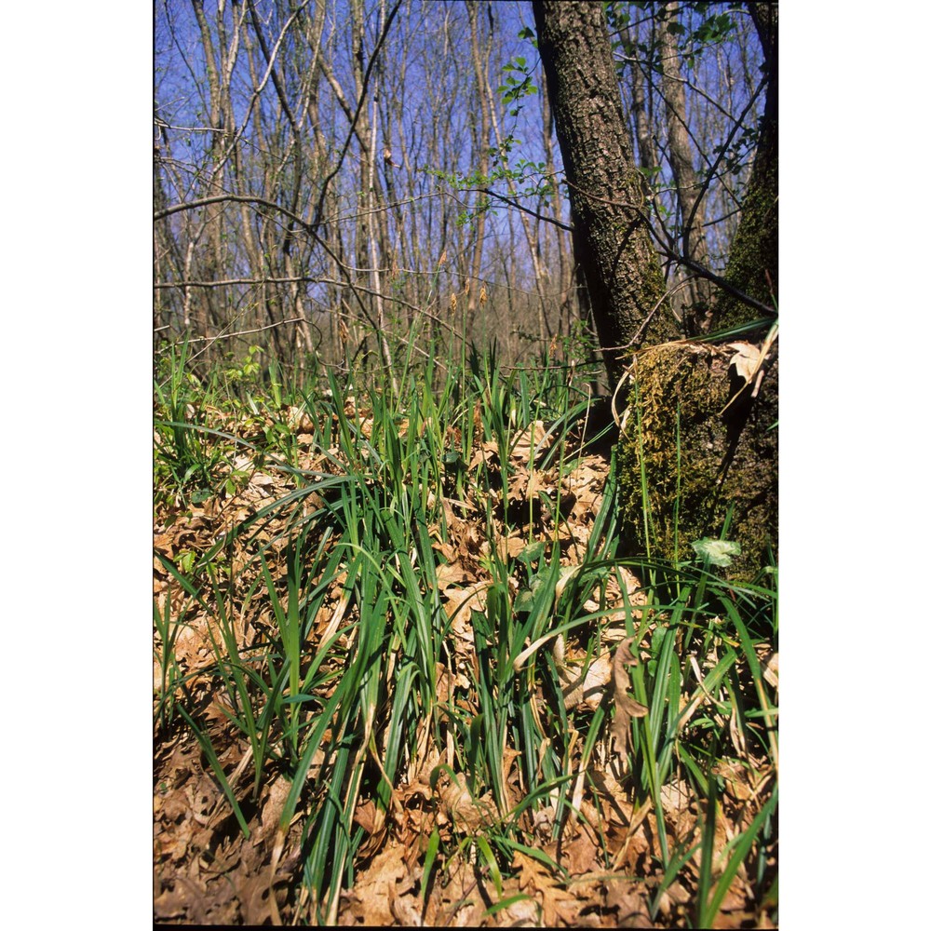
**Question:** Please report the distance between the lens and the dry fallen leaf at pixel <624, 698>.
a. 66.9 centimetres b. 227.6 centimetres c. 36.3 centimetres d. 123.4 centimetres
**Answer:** a

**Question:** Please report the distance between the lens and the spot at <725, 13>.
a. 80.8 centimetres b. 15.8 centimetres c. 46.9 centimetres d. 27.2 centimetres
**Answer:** a

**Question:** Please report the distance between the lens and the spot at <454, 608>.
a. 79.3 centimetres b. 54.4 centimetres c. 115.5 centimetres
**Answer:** a

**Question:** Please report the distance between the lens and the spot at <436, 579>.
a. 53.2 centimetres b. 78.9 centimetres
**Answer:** b

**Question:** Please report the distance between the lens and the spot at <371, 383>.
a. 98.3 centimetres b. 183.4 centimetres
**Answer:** a

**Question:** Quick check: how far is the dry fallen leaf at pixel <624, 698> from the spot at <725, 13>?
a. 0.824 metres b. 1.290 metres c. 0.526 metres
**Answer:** a

